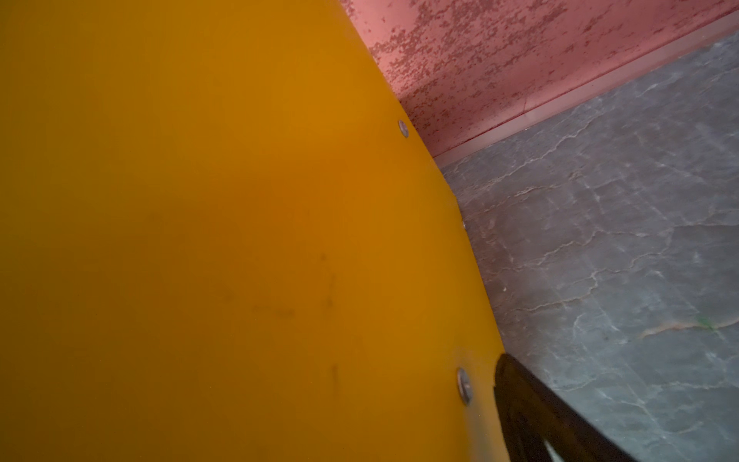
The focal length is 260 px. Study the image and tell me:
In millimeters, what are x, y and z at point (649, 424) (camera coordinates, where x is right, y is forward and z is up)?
(165, 150, -108)

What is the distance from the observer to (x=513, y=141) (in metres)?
0.266

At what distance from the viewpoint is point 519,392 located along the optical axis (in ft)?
0.252

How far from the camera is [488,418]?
0.103 m

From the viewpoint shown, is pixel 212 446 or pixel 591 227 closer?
pixel 212 446

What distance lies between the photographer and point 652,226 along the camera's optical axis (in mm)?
182

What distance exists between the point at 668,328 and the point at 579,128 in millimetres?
161

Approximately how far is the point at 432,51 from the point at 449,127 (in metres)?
0.090

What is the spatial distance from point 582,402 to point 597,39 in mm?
282

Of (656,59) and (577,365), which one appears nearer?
(577,365)

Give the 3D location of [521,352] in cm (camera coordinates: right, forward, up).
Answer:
(11.8, 19.5, -9.1)

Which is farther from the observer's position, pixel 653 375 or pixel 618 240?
pixel 618 240

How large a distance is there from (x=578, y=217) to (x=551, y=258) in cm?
3.8

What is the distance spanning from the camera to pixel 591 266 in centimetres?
19.2

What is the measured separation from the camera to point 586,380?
17.1 centimetres

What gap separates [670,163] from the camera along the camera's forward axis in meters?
0.190

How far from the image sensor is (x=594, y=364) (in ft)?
0.563
